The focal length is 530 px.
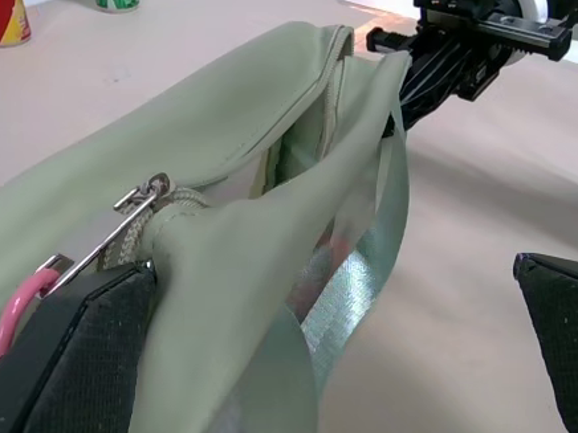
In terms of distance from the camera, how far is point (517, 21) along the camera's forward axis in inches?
10.45

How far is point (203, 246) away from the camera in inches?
4.24

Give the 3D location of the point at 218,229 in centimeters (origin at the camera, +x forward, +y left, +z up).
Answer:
(11.1, 1.5, -0.3)

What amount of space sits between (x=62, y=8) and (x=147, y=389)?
0.71 meters

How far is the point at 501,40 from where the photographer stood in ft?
0.87

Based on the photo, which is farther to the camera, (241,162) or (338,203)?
(241,162)

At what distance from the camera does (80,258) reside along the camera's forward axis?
4.12 inches

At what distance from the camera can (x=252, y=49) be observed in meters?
0.20

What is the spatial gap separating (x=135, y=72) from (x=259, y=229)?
485 mm

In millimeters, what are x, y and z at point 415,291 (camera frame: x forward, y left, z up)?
(320, -78, -47)

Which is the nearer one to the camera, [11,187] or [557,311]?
[557,311]

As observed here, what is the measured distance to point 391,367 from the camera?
0.28 m

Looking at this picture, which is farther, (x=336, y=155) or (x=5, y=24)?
(x=5, y=24)

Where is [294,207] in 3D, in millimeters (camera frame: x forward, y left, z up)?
(120, -1, 2)

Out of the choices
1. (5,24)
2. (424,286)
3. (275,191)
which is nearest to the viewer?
(275,191)

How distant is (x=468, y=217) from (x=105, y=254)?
1.070 ft

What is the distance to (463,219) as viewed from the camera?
1.260ft

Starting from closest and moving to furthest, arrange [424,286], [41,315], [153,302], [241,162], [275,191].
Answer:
[41,315], [153,302], [275,191], [241,162], [424,286]

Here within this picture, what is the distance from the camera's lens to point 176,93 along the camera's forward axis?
17.6cm

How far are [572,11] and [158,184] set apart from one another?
26.6cm

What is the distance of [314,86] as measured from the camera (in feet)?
0.61

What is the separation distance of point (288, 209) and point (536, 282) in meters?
0.05
